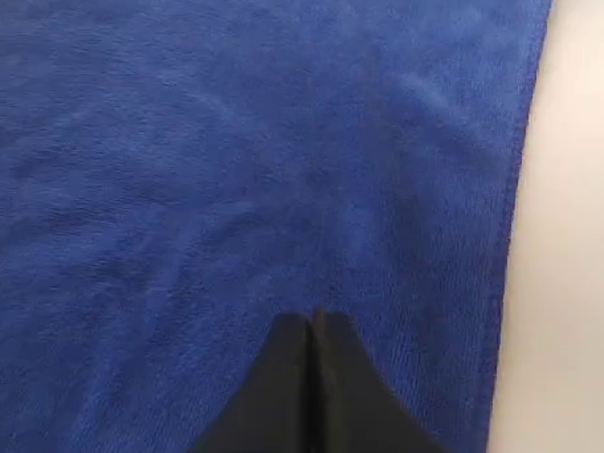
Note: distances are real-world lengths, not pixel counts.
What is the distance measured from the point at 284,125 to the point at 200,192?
0.042 meters

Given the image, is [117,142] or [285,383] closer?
[285,383]

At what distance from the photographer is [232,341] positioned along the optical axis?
0.686 feet

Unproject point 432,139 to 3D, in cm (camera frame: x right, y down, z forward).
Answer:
(5.0, -3.3, 24.9)

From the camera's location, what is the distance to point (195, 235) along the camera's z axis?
0.224 metres

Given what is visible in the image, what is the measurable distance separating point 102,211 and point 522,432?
154 mm

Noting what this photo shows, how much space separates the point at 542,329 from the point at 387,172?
0.247ft

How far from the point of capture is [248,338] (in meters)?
0.210

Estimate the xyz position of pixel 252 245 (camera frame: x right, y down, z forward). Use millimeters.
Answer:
(-17, 7, 226)

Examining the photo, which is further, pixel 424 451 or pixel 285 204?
pixel 285 204

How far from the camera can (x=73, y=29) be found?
0.258 metres

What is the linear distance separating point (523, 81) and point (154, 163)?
0.152 meters

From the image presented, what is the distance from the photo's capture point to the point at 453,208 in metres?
0.235

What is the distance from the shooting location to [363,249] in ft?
0.744

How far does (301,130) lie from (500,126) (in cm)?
7.8

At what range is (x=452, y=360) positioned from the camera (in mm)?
213

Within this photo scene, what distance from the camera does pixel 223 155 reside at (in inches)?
9.39

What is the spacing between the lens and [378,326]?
0.216m

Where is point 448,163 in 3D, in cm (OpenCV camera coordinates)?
(5.5, -2.4, 24.4)

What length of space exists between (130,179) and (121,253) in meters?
0.028

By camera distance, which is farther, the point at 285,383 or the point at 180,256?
the point at 180,256
